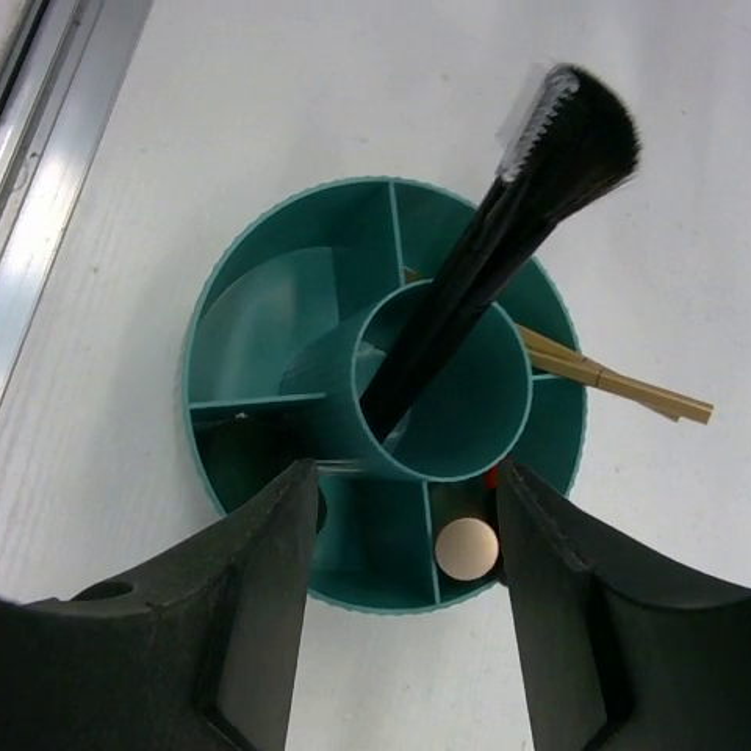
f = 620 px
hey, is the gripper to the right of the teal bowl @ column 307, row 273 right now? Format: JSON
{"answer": true}
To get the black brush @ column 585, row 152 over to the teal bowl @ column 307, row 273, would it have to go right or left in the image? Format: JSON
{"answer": "left"}
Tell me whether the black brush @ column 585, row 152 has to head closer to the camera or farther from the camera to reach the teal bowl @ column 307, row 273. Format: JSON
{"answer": "farther"}
